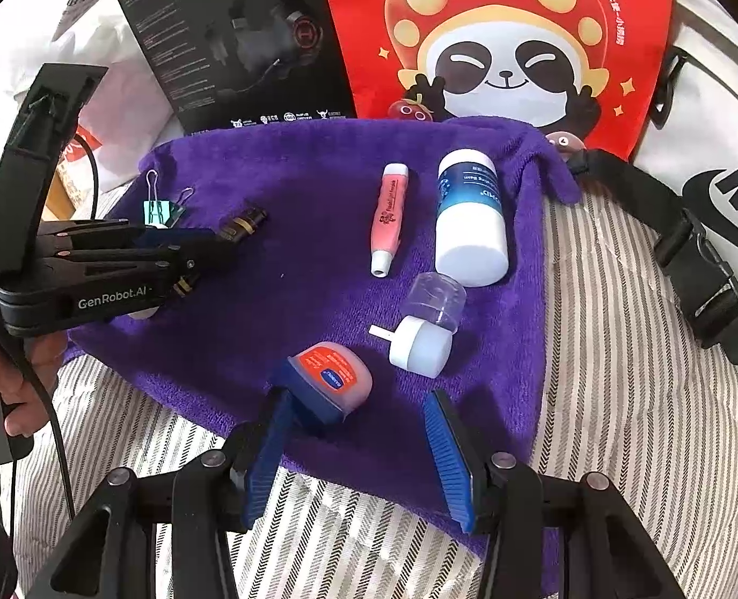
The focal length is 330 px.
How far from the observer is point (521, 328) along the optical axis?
0.122 m

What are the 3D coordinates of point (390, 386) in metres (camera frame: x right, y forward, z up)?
(0.010, 0.146, -0.039)

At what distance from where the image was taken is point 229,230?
0.202 m

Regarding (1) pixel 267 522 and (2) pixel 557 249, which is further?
(2) pixel 557 249

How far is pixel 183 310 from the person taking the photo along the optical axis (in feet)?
0.623

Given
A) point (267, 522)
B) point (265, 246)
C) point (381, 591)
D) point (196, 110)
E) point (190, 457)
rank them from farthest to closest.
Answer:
point (196, 110)
point (265, 246)
point (190, 457)
point (267, 522)
point (381, 591)

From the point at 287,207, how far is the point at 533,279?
0.538 ft

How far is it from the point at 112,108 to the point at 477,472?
0.414 m

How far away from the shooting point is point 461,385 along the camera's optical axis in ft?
0.462

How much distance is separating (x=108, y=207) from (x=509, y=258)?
17.19 inches

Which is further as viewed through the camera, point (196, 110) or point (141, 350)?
point (196, 110)

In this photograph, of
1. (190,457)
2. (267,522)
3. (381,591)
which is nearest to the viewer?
(381,591)

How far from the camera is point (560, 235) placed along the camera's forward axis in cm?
18.1

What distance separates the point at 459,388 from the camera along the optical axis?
0.140 m

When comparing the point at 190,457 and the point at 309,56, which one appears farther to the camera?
the point at 309,56

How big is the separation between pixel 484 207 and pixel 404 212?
61 mm

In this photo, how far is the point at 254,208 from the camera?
21.6 cm

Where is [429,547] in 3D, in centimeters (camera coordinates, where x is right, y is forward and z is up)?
(2.7, 10.9, -10.4)

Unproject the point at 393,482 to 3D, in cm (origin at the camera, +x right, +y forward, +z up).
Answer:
(0.9, 9.9, -6.2)

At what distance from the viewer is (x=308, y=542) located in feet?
0.385

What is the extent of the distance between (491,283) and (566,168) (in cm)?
9.4

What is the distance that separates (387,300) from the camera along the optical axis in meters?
0.169

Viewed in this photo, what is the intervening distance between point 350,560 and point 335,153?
250 millimetres
